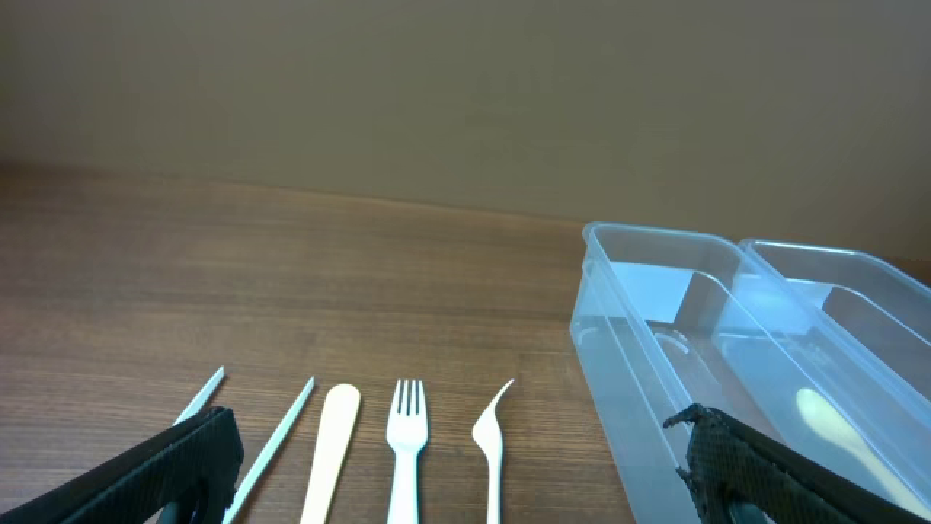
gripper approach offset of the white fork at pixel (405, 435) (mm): 148
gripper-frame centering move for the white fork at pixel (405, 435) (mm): left by 39, down by 156
